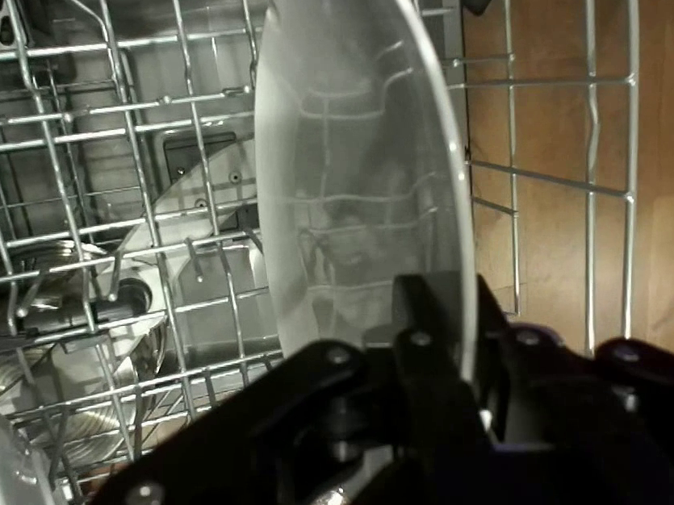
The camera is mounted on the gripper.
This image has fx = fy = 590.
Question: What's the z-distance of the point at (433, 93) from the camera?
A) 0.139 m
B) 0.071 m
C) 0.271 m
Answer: A)

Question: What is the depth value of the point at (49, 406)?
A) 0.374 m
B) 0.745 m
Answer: A)

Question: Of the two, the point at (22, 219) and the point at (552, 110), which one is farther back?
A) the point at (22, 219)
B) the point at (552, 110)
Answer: B)

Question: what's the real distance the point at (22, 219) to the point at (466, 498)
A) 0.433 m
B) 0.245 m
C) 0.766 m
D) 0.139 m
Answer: C)

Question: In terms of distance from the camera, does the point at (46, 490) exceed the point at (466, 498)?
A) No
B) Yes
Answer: B)

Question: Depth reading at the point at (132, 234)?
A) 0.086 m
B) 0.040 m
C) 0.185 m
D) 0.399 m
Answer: D)

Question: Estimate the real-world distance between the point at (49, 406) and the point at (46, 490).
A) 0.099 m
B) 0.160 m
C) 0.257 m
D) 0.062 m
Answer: A)

